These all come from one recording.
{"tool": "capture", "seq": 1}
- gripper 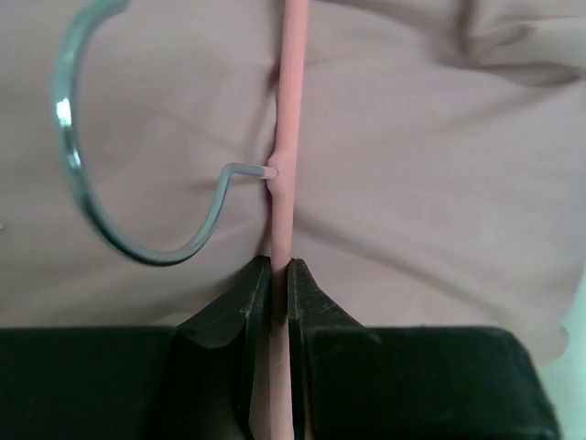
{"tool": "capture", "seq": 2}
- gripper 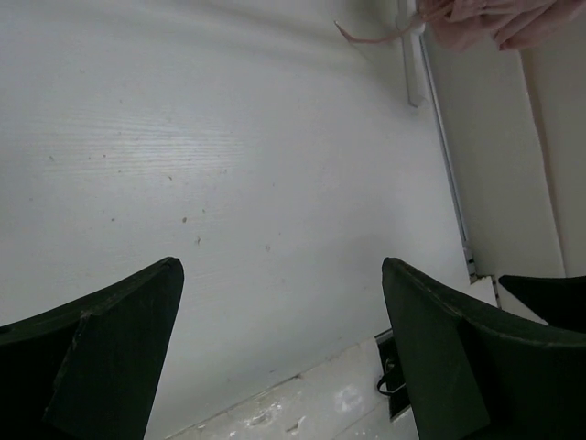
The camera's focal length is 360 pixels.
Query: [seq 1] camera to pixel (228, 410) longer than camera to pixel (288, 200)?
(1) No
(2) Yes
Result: (1)
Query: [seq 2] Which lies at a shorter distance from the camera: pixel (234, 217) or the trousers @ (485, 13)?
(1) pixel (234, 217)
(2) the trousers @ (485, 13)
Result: (1)
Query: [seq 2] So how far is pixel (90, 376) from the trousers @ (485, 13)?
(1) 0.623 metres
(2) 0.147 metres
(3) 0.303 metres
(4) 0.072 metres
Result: (1)
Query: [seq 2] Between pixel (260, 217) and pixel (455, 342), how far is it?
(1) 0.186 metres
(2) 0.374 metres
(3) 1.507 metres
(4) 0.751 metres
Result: (2)
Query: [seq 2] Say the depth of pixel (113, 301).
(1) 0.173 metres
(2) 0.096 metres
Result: (2)
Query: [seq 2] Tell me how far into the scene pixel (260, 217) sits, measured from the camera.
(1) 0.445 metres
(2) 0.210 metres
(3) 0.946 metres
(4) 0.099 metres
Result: (1)
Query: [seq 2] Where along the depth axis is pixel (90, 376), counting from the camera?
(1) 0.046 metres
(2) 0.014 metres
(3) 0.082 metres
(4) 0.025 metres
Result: (3)
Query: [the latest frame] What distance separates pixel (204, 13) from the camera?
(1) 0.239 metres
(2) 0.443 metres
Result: (2)
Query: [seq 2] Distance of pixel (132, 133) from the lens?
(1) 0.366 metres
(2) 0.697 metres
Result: (1)
